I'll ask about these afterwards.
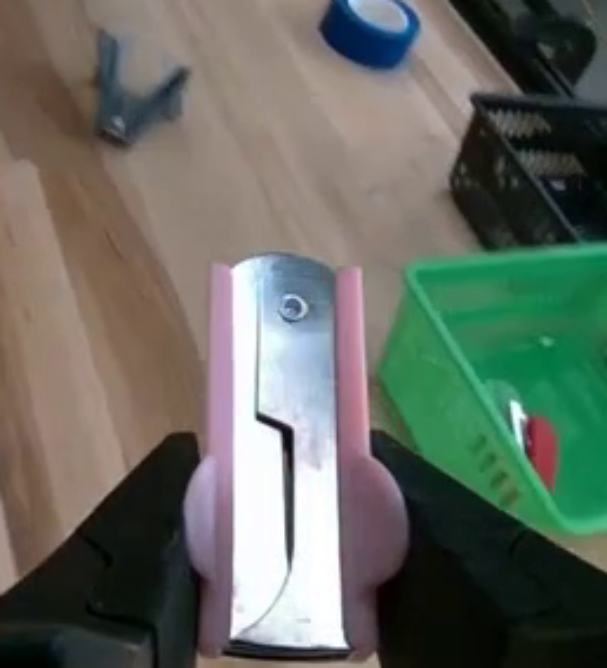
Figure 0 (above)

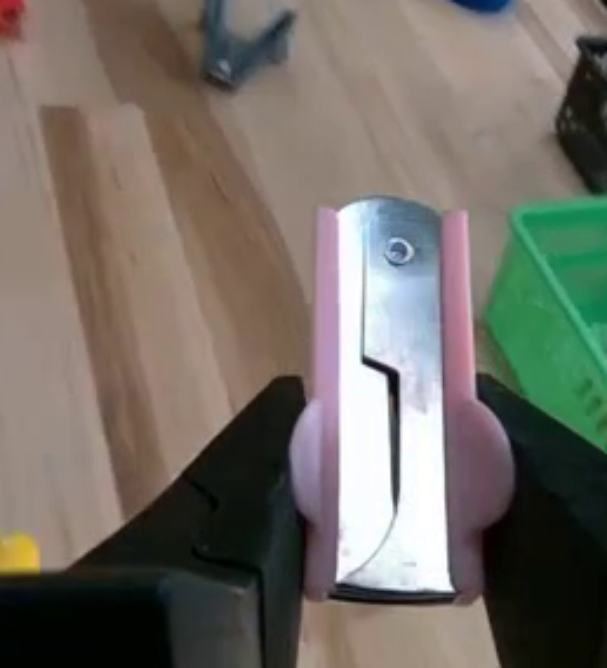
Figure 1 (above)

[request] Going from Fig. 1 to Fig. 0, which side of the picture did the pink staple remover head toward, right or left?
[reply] left
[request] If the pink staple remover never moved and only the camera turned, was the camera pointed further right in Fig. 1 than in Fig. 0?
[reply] no
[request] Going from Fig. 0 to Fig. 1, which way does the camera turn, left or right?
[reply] left
